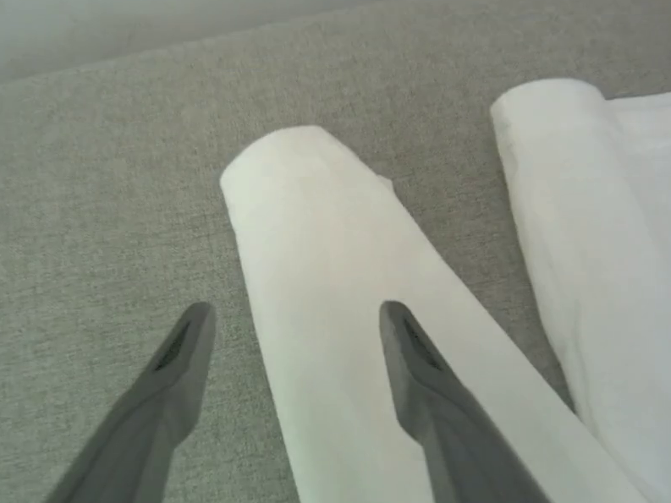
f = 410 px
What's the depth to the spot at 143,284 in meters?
The spot at 143,284 lies at roughly 0.133m from the camera.
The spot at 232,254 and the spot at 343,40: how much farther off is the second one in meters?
The additional distance from the camera to the spot at 343,40, beyond the spot at 232,254, is 0.037m.
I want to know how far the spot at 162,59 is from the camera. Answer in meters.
In this image, the depth of the spot at 162,59 is roughly 0.169m.
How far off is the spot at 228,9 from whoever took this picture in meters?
The distance between the camera and the spot at 228,9 comes out to 0.275m.
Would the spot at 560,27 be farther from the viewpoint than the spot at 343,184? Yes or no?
Yes
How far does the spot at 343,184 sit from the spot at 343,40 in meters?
Measured point to point, the spot at 343,40 and the spot at 343,184 are 0.073m apart.
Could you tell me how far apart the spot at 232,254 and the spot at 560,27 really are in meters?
The distance from the spot at 232,254 to the spot at 560,27 is 0.164m.
